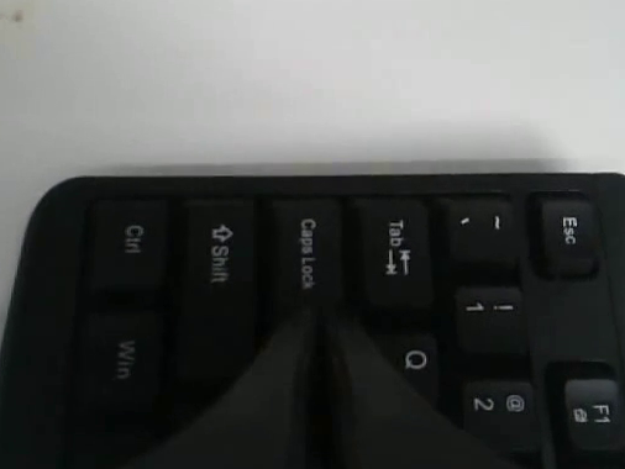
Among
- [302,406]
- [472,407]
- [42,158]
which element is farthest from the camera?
[42,158]

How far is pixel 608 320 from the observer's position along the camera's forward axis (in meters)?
0.132

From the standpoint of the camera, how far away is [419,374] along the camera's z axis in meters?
0.125

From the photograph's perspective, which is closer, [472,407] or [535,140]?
[472,407]

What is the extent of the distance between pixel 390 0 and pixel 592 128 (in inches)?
2.54

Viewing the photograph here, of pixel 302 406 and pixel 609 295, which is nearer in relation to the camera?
pixel 302 406

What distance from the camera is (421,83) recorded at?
16.3 cm

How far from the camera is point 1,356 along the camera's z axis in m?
0.131

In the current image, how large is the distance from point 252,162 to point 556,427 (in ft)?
0.300

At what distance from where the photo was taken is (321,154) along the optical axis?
6.17 inches

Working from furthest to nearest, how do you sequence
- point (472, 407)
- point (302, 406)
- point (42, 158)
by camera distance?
point (42, 158) > point (472, 407) > point (302, 406)

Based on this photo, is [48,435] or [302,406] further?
[48,435]

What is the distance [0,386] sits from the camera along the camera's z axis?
0.128 meters

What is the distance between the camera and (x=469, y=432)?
0.123 m

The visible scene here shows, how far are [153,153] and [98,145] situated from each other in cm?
1.4

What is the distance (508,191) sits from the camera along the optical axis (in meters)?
0.137

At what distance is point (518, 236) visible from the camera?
0.134 m

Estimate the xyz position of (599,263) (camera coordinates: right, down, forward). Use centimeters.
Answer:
(6.3, 0.6, 13.4)

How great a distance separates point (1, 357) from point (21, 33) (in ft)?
0.280

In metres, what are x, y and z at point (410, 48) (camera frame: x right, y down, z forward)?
(0.027, -0.051, 0.165)

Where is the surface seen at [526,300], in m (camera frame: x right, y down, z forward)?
(0.046, 0.014, 0.131)

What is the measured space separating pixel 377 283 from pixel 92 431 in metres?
0.064

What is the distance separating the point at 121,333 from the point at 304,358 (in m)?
0.050
